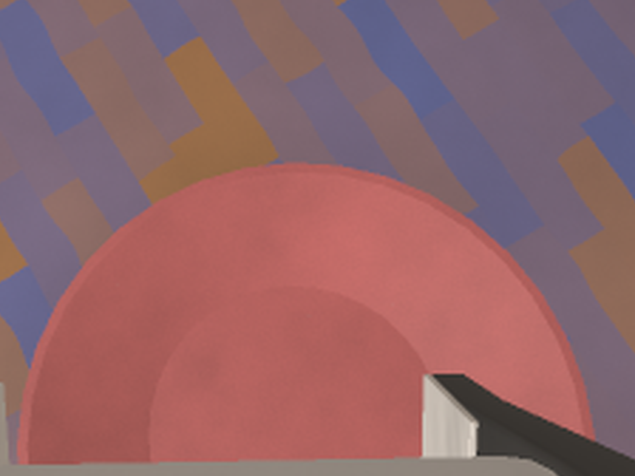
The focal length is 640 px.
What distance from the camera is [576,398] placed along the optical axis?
20.4cm

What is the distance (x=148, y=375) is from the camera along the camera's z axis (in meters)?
0.201

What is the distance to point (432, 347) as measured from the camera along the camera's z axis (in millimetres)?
217

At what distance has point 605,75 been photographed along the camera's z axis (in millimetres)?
252

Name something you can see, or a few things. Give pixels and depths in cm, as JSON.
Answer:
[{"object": "plate", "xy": [287, 327], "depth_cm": 21.3}]

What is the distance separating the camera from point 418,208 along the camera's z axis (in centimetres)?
20.9

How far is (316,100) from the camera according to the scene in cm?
23.4

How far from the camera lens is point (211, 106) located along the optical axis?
22.8cm
